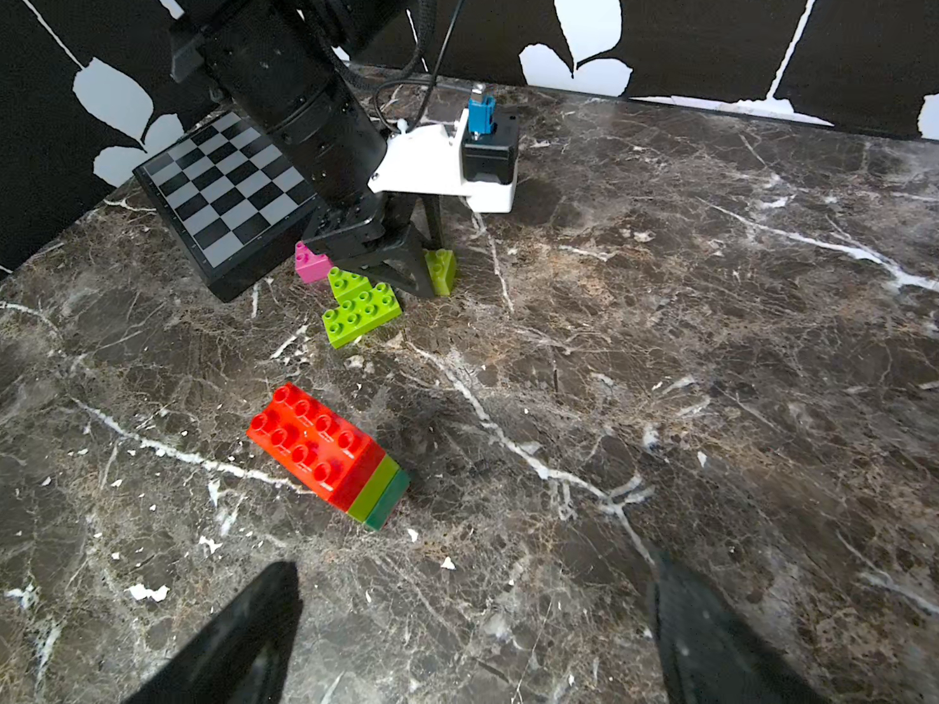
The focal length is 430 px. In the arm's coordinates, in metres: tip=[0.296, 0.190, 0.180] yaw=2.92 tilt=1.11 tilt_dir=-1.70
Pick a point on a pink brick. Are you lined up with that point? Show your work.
Pink brick: pixel (313, 270)
Where the gripper would land if lowered straight down: (530, 634)
Offset right in the picture ~ -0.179 m
Offset up in the picture ~ 0.263 m
Picture right, in the arm's axes = (cos(yaw), sin(yaw)) = (cos(2.92), sin(2.92)) = (-0.976, 0.220)
Picture up, in the arm's axes = (-sin(yaw), cos(yaw)) = (-0.220, -0.976)
Move = offset right * picture right + offset up * picture up = -0.179 * (-0.976, 0.220) + 0.263 * (-0.220, -0.976) = (0.117, -0.296) m
Goal = tip + move = (0.296, 0.190) + (0.117, -0.296) = (0.413, -0.106) m
Distance to move = sqrt(0.117**2 + (-0.296)**2) = 0.318 m
Lined up (within 0.02 m)? 0.318 >= 0.02, so no
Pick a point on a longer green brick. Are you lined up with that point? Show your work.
Longer green brick: pixel (393, 493)
Where the gripper would land if lowered straight down: (530, 634)
Offset right in the picture ~ -0.066 m
Offset up in the picture ~ 0.058 m
Picture right, in the arm's axes = (cos(yaw), sin(yaw)) = (cos(2.92), sin(2.92)) = (-0.976, 0.220)
Picture up, in the arm's axes = (-sin(yaw), cos(yaw)) = (-0.220, -0.976)
Move = offset right * picture right + offset up * picture up = -0.066 * (-0.976, 0.220) + 0.058 * (-0.220, -0.976) = (0.052, -0.071) m
Goal = tip + move = (0.296, 0.190) + (0.052, -0.071) = (0.348, 0.119) m
Distance to move = sqrt(0.052**2 + (-0.071)**2) = 0.088 m
Lined up (within 0.02 m)? 0.088 >= 0.02, so no
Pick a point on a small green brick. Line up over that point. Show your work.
Small green brick: pixel (363, 313)
Where the gripper would land if lowered straight down: (530, 634)
Offset right in the picture ~ -0.121 m
Offset up in the picture ~ 0.208 m
Picture right, in the arm's axes = (cos(yaw), sin(yaw)) = (cos(2.92), sin(2.92)) = (-0.976, 0.220)
Picture up, in the arm's axes = (-sin(yaw), cos(yaw)) = (-0.220, -0.976)
Move = offset right * picture right + offset up * picture up = -0.121 * (-0.976, 0.220) + 0.208 * (-0.220, -0.976) = (0.072, -0.230) m
Goal = tip + move = (0.296, 0.190) + (0.072, -0.230) = (0.368, -0.040) m
Distance to move = sqrt(0.072**2 + (-0.230)**2) = 0.241 m
Lined up before moving (within 0.02 m)? 0.241 >= 0.02, so no
